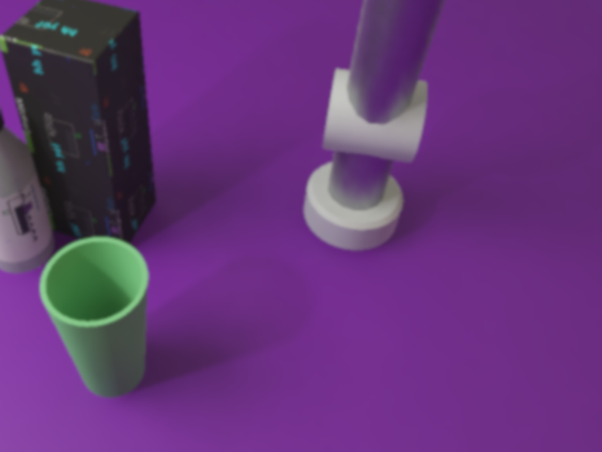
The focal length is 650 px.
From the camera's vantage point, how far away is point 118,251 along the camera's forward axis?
410mm

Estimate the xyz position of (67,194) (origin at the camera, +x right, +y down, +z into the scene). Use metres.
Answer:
(-0.186, -0.025, 0.496)

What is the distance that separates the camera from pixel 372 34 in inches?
15.86

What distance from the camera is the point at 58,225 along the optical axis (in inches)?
21.01

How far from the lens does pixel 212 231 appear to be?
562mm

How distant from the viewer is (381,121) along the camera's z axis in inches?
18.46

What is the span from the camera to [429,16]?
0.384 meters

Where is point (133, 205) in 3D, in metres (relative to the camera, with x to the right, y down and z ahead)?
(-0.138, -0.017, 0.525)

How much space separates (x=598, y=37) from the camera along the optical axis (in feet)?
2.668

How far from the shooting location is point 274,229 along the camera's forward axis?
57.1 centimetres

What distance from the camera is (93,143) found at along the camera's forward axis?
0.441 meters

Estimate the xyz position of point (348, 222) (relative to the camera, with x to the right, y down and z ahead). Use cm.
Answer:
(3.7, -0.4, 54.0)
